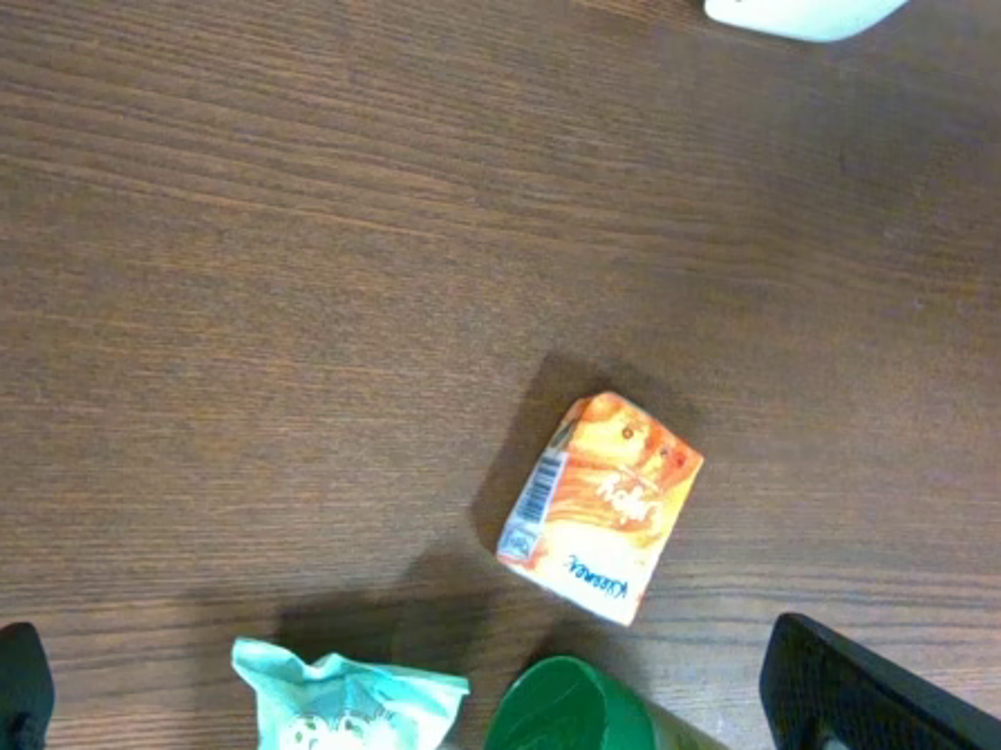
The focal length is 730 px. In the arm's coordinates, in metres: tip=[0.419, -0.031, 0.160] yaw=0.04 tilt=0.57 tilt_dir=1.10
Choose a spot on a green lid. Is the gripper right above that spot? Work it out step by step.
Green lid: pixel (572, 748)
Going straight down, the gripper lands at: (264, 513)
Offset right in the image ≈ 0.097 m
Offset up in the image ≈ -0.075 m
Image right, in the arm's axes = (cos(yaw), sin(yaw)) = (cos(0.04), sin(0.04)) = (0.999, 0.040)
Image up, in the arm's axes = (-sin(yaw), cos(yaw)) = (-0.040, 0.999)
Move = offset right × image right + offset up × image up = 0.097 × (0.999, 0.040) + (-0.075) × (-0.040, 0.999) = (0.100, -0.071) m
Goal = tip + move = (0.419, -0.031) + (0.100, -0.071) = (0.519, -0.102) m
Length of the move = √(0.100² + (-0.071)²) = 0.123 m
Lined up (within 0.02 m)? 0.123 ≥ 0.02, so no
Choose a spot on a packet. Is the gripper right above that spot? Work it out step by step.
Packet: pixel (612, 480)
Going straight down, the gripper lands at: (264, 513)
Offset right in the image ≈ 0.127 m
Offset up in the image ≈ 0.012 m
Image right, in the arm's axes = (cos(yaw), sin(yaw)) = (cos(0.04), sin(0.04)) = (0.999, 0.040)
Image up, in the arm's axes = (-sin(yaw), cos(yaw)) = (-0.040, 0.999)
Move = offset right × image right + offset up × image up = 0.127 × (0.999, 0.040) + 0.012 × (-0.040, 0.999) = (0.126, 0.017) m
Goal = tip + move = (0.419, -0.031) + (0.126, 0.017) = (0.545, -0.014) m
Length of the move = √(0.126² + 0.017²) = 0.127 m
Lined up (within 0.02 m)? 0.127 ≥ 0.02, so no
